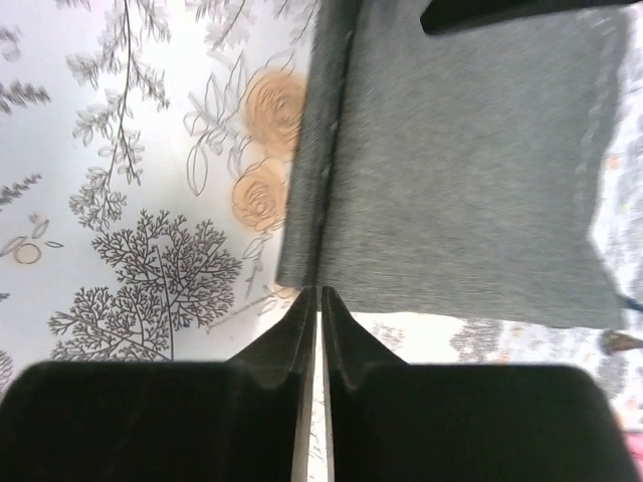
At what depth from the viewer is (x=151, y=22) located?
0.15 m

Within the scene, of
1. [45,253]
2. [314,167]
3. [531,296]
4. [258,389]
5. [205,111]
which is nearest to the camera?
[258,389]

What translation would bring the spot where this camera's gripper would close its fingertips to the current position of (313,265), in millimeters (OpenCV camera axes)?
(-2, -10, 38)

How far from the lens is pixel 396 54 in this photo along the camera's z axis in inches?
7.89

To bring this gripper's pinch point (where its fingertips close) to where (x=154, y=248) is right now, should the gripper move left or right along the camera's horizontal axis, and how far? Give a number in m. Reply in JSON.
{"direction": "left", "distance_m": 0.067}

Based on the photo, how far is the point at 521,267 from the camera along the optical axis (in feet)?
0.82

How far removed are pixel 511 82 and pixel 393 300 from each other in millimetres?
170

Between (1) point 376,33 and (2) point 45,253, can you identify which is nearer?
(2) point 45,253

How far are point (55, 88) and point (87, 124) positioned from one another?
0.01 m

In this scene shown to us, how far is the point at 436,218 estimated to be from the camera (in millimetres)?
214

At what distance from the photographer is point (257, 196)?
0.587ft

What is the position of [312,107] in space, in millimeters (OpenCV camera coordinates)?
(-4, -65, 185)

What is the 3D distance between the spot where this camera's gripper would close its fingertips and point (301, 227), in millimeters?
48

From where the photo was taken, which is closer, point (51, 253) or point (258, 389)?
point (258, 389)

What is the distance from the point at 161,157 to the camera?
15.8cm

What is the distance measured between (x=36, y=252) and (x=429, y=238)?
0.571 ft

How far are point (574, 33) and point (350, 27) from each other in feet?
0.67

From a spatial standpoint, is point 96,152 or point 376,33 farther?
point 376,33

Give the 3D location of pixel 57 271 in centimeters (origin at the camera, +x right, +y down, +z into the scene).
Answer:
(-9.7, 1.0, 14.4)

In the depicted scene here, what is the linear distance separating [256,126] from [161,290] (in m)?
0.08

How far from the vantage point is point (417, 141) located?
0.21m

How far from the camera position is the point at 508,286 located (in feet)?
0.78

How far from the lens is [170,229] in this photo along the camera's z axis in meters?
0.16

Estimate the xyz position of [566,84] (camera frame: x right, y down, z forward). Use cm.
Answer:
(18.1, -11.9, 28.9)

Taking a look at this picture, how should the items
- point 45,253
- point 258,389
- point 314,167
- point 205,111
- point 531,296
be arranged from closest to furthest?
point 258,389
point 45,253
point 205,111
point 314,167
point 531,296

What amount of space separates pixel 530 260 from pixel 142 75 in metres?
0.24

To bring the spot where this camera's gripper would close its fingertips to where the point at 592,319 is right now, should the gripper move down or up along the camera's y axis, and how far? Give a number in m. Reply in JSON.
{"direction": "down", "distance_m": 0.033}
